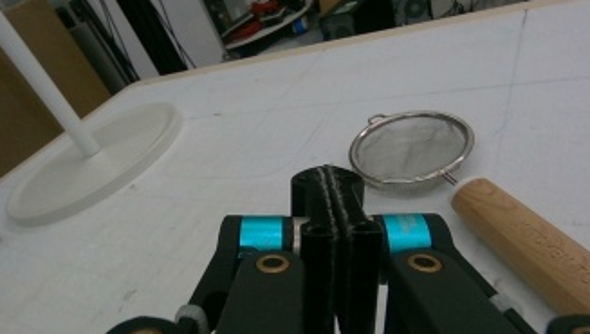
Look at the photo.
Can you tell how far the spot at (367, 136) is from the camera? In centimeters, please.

About 26.6 centimeters.

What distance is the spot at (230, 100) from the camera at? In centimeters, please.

About 44.3 centimeters.

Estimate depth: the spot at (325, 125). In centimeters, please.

About 31.4 centimeters.

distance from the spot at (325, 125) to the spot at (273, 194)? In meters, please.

About 0.082 meters.

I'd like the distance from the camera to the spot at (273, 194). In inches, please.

About 10.4 inches.

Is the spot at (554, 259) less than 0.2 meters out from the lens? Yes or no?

Yes.

